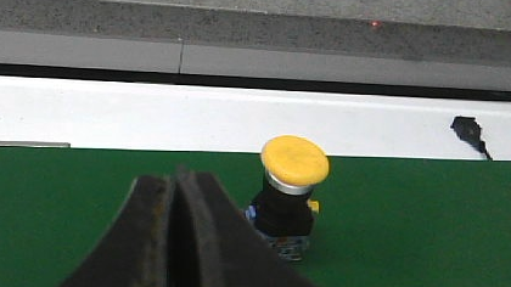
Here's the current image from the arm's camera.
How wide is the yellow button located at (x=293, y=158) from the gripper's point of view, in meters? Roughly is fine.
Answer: 0.03 meters
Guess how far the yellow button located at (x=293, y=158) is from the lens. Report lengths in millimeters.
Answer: 313 millimeters
